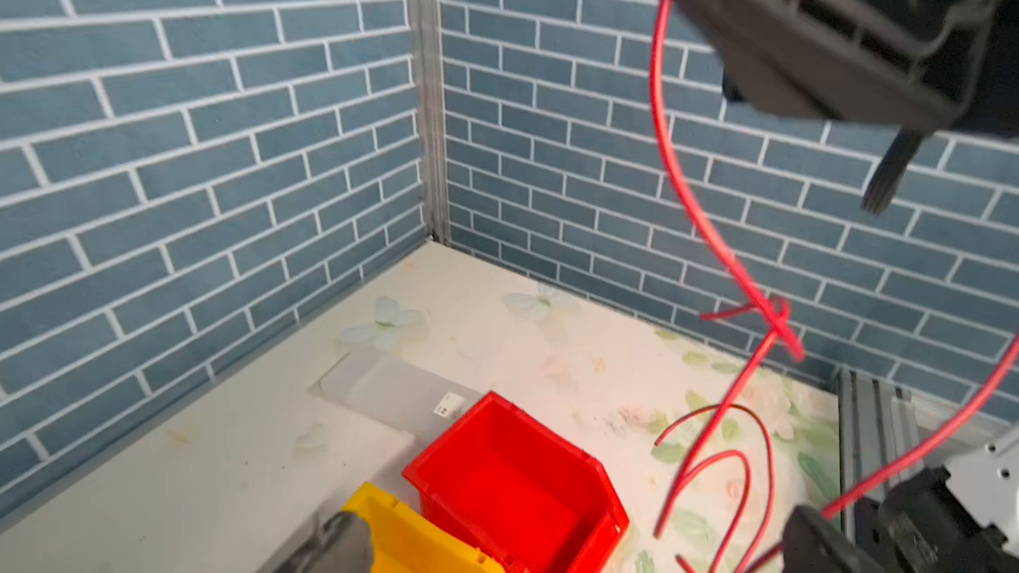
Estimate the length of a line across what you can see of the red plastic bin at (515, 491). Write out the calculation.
Physical size ≈ 17.9 cm
Edge pixels: (447, 430), (600, 572)
Size in pixels = √((600 − 447)² + (572 − 430)²) = 209 px
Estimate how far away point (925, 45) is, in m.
0.086
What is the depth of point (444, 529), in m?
0.408
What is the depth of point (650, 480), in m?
0.525
